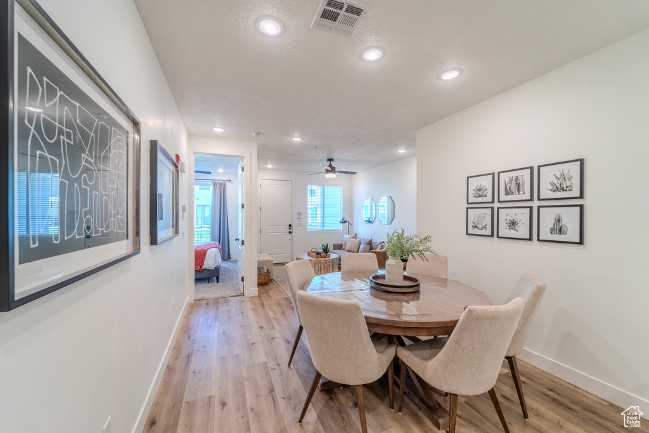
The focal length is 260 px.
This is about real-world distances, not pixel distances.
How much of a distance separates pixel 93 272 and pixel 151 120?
1317 mm

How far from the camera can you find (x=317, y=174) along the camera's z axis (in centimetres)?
734

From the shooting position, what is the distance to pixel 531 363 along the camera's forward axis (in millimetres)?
2332

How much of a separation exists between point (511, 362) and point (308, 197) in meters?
6.06

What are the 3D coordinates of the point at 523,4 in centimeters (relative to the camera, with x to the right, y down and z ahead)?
(114, -122, 149)

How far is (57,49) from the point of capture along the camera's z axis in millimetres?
766

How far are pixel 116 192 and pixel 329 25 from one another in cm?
153

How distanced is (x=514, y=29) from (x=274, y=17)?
5.07ft

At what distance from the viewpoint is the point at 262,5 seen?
4.91 ft

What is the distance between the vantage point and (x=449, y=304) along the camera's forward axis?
5.75 feet

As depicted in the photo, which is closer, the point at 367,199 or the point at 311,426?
the point at 311,426

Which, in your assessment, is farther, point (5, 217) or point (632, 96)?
point (632, 96)

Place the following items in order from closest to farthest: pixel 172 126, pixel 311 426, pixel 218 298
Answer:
pixel 311 426
pixel 172 126
pixel 218 298

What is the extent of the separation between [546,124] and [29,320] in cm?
328

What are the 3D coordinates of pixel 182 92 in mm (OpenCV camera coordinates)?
(-1385, -1209, 2537)

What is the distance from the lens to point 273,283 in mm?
5043

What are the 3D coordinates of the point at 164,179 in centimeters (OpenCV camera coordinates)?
(-130, -30, 211)

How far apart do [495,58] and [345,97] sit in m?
1.27

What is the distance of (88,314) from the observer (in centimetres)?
100

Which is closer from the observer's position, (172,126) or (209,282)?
(172,126)

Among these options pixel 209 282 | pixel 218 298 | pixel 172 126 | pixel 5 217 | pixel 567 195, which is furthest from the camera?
pixel 209 282

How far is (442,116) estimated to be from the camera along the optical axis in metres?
3.15

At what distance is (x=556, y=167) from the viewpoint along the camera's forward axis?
84.7 inches
